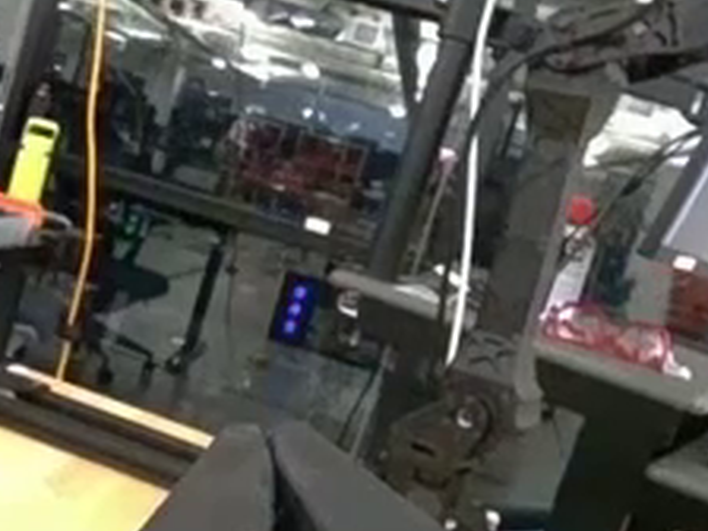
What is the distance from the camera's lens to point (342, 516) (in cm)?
8.0

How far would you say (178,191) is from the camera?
340.0 cm

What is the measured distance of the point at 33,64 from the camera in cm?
314.6

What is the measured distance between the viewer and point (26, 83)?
3.129m

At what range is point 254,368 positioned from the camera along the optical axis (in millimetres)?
3450

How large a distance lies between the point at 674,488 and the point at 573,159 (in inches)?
19.18

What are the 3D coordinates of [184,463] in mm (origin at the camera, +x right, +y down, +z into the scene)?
(-132, 152, 775)

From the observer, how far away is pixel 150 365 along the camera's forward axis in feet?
11.195

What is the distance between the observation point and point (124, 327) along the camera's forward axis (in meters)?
3.402

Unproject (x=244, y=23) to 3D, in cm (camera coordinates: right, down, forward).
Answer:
(-37.3, -79.8, 339.2)

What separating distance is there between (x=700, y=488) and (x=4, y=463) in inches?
28.79

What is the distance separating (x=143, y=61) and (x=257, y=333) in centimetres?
98.6

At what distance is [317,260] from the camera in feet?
11.363

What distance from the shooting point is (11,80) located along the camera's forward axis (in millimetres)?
3106

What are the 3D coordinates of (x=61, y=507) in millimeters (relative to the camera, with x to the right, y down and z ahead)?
(-194, 160, 652)
